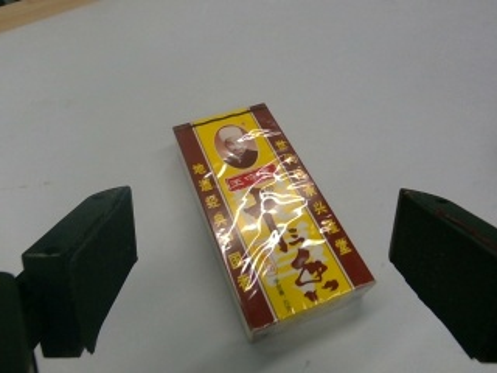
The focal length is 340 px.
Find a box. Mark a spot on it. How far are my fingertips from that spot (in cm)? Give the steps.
Where the fingertips would meet: pixel (260, 206), depth ≈ 11.2 cm
Box: pixel (294, 268), depth ≈ 14.5 cm
Ahead = object depth - fingertip depth = 14.5 - 11.2 = 3.3 cm
Right of the fingertips ≈ 1.8 cm
Down from the fingertips ≈ 2.9 cm
Distance = √(ahead² + right² + down²) = √(3.3² + 1.8² + 2.9²) = 4.7 cm
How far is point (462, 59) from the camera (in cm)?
26.5
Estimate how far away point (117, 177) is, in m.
0.201
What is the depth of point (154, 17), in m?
0.300
